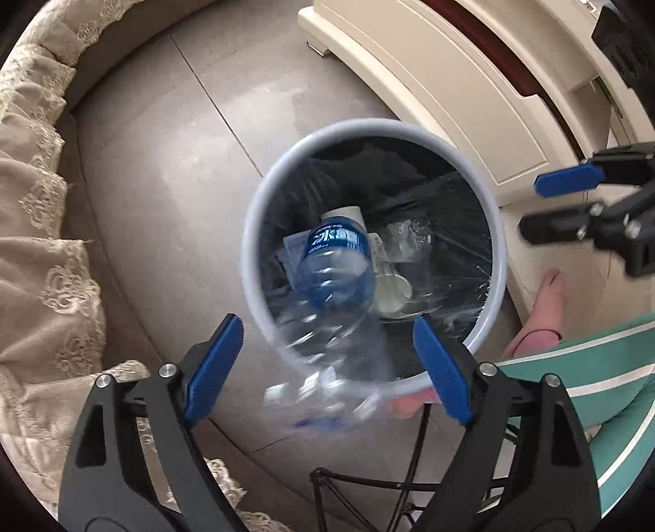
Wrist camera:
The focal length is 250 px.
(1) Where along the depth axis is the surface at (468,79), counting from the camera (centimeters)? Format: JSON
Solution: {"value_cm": 24.8}
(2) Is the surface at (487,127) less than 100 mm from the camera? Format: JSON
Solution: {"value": false}
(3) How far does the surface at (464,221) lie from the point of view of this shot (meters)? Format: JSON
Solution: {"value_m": 0.242}
